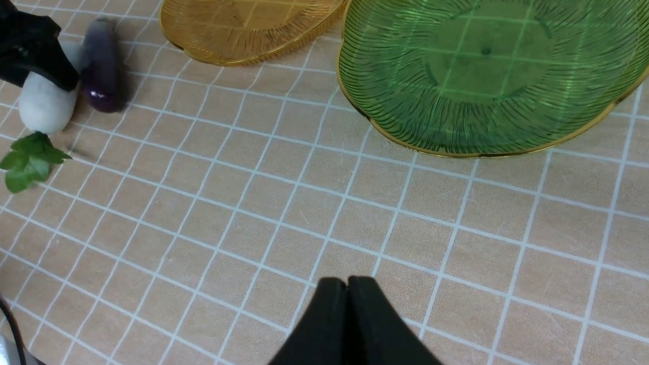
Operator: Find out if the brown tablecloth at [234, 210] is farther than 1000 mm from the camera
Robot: Nope
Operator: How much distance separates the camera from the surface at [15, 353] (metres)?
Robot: About 0.460 m
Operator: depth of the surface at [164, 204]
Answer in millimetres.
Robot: About 473 mm
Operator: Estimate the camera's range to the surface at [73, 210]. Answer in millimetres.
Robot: About 511 mm
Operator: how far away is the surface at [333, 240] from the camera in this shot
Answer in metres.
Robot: About 0.395 m
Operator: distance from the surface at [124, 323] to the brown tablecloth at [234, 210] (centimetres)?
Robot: About 13.6 cm
